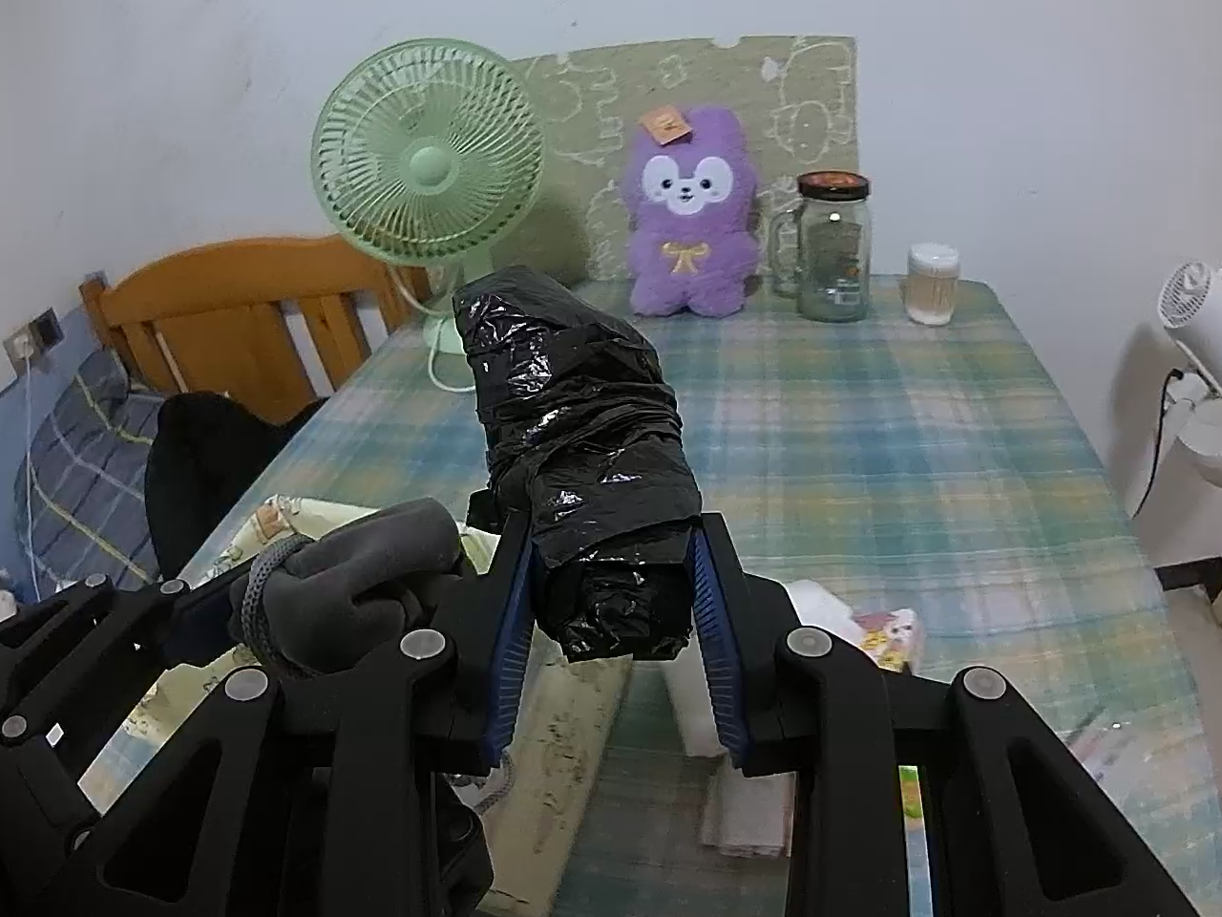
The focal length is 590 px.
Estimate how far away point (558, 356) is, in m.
0.134
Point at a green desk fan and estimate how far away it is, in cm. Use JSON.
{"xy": [429, 141], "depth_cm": 45.5}
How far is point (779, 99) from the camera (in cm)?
55.9
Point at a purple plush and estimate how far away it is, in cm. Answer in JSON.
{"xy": [694, 253], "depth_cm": 56.5}
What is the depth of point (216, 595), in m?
0.112
